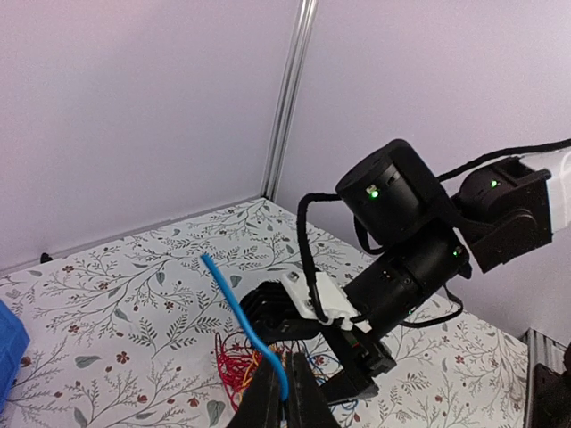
Tell which is farther away: the surface at x=235, y=32 or the surface at x=365, y=135.
[A] the surface at x=365, y=135 [B] the surface at x=235, y=32

[A] the surface at x=365, y=135

Find the real distance, not the image one, between the surface at x=143, y=281 and the surface at x=128, y=86.
[A] 30.9 cm [B] 19.0 cm

[A] 30.9 cm

Find the depth of the surface at x=128, y=86.
[A] 65.5 cm [B] 42.3 cm [C] 101.5 cm

[B] 42.3 cm

How far do you reckon the surface at x=211, y=44 is from the surface at x=484, y=123?
[A] 53.0 cm [B] 111.2 cm

[A] 53.0 cm

Please estimate how far the surface at x=365, y=135 lies from the surface at x=510, y=271.
[A] 42.4 cm [B] 71.7 cm

[A] 42.4 cm

Depth reading at the surface at x=510, y=271?
[A] 102.7 cm [B] 48.3 cm

[B] 48.3 cm

Assess if the surface at x=143, y=281 is at a larger distance from the camera than the surface at x=211, y=44.
[A] No [B] Yes

[A] No

